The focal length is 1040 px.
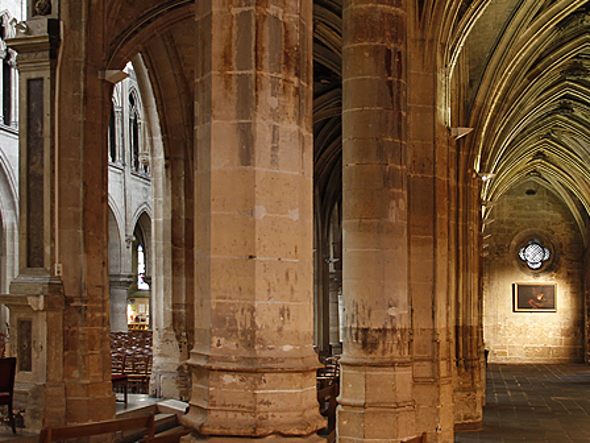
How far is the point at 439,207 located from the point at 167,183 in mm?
7226

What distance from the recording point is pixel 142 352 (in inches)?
829

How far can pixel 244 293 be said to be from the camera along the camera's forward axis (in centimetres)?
614

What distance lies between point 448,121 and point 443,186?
1370 millimetres

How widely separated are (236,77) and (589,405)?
16.5m

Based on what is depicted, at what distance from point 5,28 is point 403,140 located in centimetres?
1912

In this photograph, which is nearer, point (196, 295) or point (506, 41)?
point (196, 295)

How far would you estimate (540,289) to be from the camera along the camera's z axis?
38356 millimetres

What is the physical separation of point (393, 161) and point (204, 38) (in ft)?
11.3

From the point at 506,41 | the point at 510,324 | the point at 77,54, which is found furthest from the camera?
the point at 510,324

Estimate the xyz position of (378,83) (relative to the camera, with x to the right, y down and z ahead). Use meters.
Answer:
(0.77, -1.26, 9.39)

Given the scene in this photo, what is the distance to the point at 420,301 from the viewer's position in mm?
11348

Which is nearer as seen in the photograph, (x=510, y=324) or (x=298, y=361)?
(x=298, y=361)

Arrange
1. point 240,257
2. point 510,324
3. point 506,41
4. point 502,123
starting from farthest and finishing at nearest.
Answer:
1. point 510,324
2. point 502,123
3. point 506,41
4. point 240,257

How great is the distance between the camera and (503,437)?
15.1m

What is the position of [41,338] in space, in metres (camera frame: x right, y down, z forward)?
(-3.05, 1.40, 13.01)

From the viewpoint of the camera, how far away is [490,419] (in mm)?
17799

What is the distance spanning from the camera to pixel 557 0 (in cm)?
1892

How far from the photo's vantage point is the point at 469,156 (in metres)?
19.4

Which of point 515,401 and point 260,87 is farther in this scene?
point 515,401

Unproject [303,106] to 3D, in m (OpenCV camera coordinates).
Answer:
(0.06, -0.72, 6.44)

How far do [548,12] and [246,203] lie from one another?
14.7 meters

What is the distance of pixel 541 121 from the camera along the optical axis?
30.9 m
